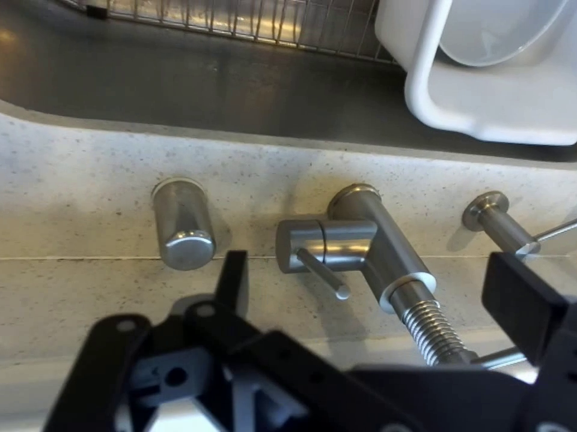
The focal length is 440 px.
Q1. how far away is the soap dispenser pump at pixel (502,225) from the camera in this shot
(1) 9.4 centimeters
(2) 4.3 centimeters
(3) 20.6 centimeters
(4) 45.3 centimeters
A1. (4)

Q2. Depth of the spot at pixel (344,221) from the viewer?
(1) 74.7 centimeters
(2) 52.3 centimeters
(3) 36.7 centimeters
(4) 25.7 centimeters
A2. (3)

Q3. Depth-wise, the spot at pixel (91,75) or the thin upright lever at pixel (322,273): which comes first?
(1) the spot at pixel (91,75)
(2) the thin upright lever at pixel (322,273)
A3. (2)

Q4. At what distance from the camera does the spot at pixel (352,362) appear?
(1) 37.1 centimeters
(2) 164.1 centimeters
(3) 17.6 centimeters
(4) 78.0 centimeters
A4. (1)

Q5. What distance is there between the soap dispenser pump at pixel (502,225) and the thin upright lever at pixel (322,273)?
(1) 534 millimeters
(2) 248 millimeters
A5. (2)

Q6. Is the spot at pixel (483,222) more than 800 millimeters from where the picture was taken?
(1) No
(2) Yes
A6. (1)

